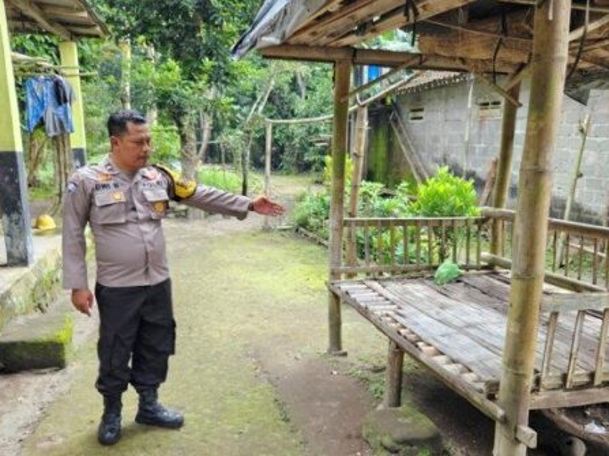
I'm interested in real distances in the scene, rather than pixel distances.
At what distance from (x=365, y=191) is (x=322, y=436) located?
22.2ft

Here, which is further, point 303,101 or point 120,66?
point 303,101

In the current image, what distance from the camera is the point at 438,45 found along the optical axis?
12.8 ft

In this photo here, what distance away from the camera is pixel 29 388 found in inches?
156

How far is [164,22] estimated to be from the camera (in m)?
9.94

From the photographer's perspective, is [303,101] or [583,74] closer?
[583,74]

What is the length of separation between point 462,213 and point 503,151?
6.49 feet

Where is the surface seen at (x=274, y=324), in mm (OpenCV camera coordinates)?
(-301, 984, 5484)

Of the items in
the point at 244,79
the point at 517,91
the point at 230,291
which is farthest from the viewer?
the point at 244,79

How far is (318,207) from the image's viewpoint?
1017cm

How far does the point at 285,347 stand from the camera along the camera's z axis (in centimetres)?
489

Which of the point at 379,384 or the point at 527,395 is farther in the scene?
the point at 379,384

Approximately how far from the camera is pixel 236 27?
10182mm

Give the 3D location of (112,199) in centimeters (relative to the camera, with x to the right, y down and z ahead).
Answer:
(-104, -16, 296)

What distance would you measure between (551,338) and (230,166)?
57.6 feet

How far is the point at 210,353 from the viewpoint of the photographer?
4749 millimetres

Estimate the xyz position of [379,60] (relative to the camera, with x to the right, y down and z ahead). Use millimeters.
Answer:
(620, -1383, 4403)

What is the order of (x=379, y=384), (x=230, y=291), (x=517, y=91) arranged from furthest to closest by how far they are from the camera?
(x=230, y=291) → (x=517, y=91) → (x=379, y=384)

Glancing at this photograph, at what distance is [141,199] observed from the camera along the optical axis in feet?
10.0

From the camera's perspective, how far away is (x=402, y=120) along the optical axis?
13.4 m

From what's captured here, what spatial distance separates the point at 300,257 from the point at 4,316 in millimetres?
4562

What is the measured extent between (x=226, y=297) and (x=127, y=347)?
3.30 meters

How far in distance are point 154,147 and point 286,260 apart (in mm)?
5162
